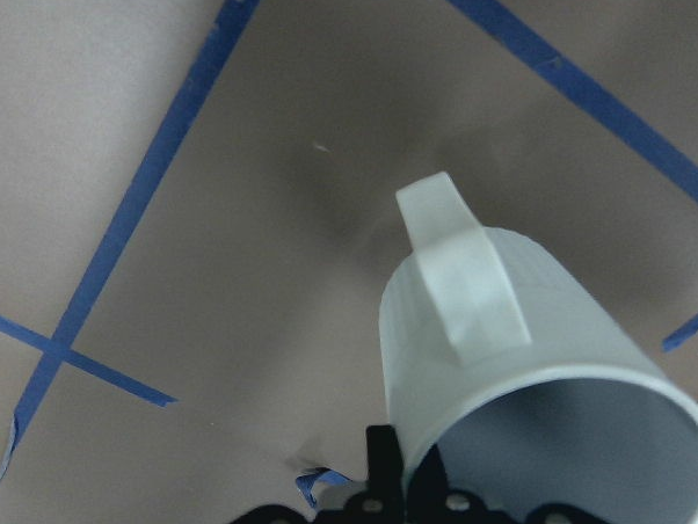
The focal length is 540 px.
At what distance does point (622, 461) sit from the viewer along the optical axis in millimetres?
159

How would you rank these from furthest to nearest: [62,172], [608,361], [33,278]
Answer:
[33,278]
[62,172]
[608,361]

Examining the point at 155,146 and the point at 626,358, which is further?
the point at 155,146

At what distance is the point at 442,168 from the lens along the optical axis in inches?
8.28

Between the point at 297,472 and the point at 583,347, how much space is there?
220mm

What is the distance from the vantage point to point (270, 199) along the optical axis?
0.220 m

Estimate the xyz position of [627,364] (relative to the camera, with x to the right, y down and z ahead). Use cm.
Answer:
(6.9, 2.5, 13.0)

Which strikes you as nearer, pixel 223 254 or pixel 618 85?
pixel 618 85

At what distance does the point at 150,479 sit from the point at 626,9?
0.329 m

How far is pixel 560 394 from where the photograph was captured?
18.7cm

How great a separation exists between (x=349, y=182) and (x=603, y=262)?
115mm

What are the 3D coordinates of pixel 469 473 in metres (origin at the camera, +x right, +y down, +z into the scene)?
(0.041, 0.072, 0.182)

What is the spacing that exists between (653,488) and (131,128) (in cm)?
21.4

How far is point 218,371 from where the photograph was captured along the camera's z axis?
0.271 metres

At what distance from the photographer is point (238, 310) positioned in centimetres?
25.0

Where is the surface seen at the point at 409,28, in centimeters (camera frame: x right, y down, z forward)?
(2.1, -8.1, 18.5)

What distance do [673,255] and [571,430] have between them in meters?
0.100

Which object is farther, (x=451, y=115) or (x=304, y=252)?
(x=304, y=252)

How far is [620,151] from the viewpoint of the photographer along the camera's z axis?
0.204m

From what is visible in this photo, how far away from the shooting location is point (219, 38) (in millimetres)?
189

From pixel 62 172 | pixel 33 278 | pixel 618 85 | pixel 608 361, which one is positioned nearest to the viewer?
pixel 608 361

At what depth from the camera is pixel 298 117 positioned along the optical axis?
0.664ft
